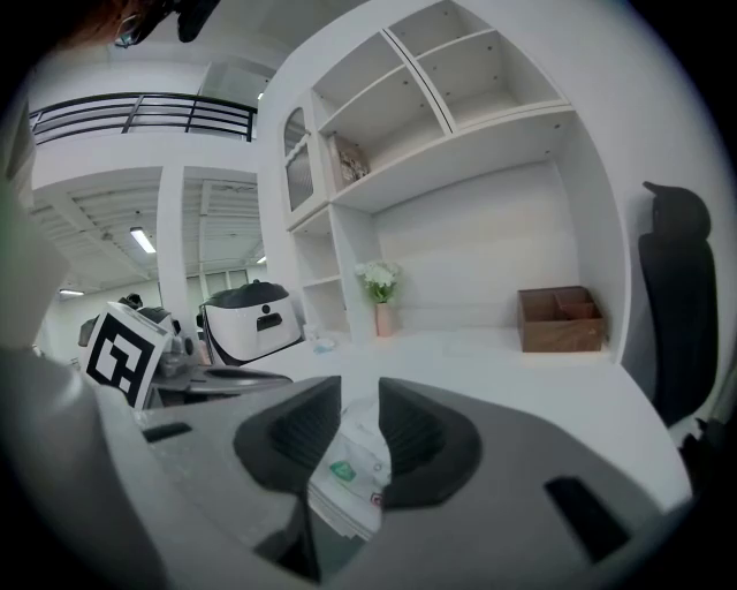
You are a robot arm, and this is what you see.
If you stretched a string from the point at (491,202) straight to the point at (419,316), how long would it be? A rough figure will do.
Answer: 46 cm
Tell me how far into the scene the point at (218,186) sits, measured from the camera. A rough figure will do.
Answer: 156 cm
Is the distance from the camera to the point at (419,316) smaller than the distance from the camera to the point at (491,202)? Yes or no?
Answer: No
